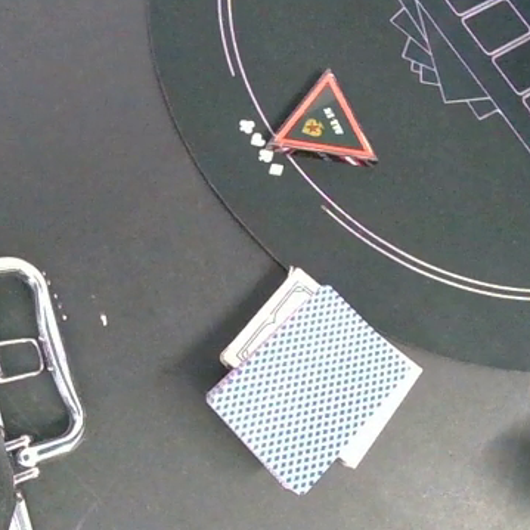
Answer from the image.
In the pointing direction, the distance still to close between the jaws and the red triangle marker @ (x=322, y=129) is 28.3 centimetres.
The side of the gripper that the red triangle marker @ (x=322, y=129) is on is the right.
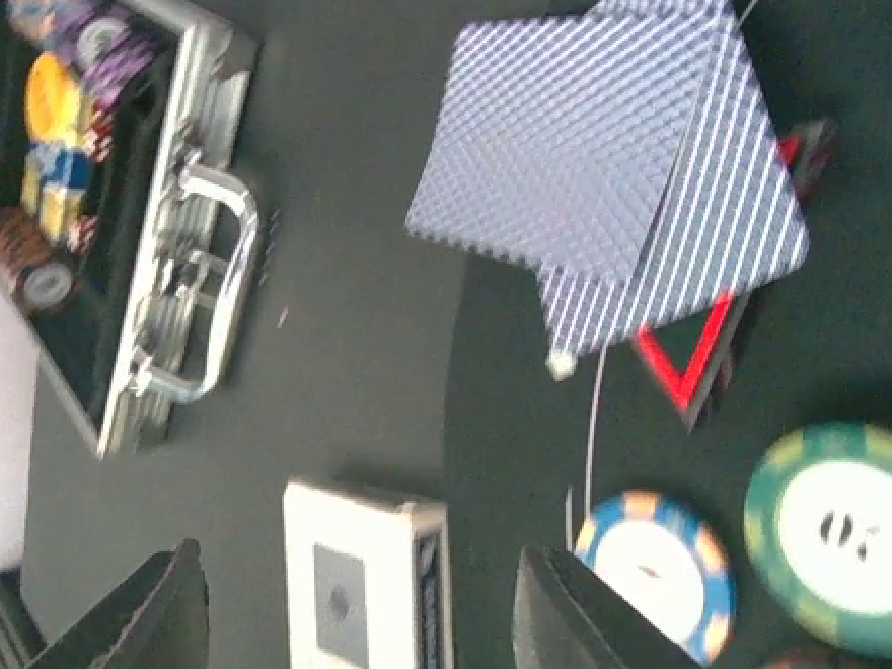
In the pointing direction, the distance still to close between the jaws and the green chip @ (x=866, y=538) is 4.3 centimetres.
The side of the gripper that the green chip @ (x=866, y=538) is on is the right.
